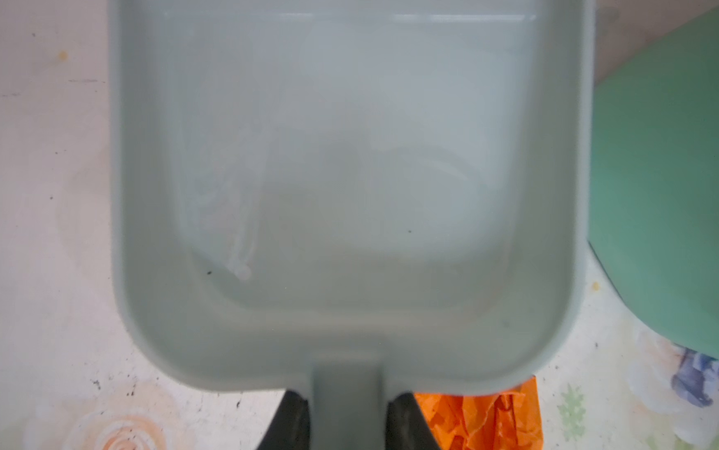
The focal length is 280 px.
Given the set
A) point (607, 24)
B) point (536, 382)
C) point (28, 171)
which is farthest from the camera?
point (607, 24)

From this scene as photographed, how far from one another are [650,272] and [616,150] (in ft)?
0.235

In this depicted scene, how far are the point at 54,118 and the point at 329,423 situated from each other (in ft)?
0.652

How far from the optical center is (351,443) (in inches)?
2.76

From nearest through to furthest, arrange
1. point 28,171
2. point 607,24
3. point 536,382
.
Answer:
point 28,171
point 536,382
point 607,24

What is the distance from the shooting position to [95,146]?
144 millimetres

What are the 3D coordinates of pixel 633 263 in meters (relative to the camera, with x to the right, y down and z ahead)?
(0.166, 0.021, 0.178)

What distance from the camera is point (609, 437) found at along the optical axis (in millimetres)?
213

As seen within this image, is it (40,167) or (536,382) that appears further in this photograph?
(536,382)

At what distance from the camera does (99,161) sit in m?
0.145

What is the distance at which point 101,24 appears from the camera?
14.3 cm

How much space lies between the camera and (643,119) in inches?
5.53

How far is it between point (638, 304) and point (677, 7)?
22.1cm

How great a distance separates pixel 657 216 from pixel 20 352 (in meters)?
0.337

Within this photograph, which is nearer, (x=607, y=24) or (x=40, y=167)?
(x=40, y=167)

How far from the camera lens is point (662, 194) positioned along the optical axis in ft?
0.470

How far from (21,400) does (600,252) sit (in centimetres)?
34.9

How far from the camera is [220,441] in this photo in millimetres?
161

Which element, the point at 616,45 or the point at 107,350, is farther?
the point at 616,45

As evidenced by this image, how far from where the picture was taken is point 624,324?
0.214 meters

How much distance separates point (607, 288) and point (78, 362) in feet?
1.098

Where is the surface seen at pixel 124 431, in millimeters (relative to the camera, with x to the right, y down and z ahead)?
(-127, 104, 151)

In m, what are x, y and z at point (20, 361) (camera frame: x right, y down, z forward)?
(-0.176, 0.066, 0.141)
